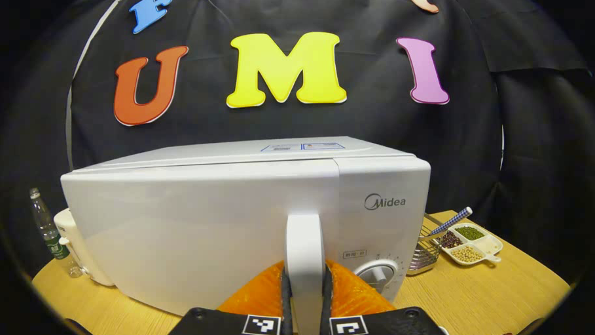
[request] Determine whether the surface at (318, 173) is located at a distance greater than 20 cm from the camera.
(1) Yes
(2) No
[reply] 2
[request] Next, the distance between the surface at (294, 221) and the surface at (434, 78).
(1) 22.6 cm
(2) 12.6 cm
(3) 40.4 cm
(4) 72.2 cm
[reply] 4
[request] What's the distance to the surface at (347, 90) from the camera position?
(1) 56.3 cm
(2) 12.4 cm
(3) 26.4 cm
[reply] 1
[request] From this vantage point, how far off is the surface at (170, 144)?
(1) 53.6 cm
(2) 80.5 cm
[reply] 1
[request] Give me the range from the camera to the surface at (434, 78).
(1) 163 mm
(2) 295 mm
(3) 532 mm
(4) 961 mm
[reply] 3
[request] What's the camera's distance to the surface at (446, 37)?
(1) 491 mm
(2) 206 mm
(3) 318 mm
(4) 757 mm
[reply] 1
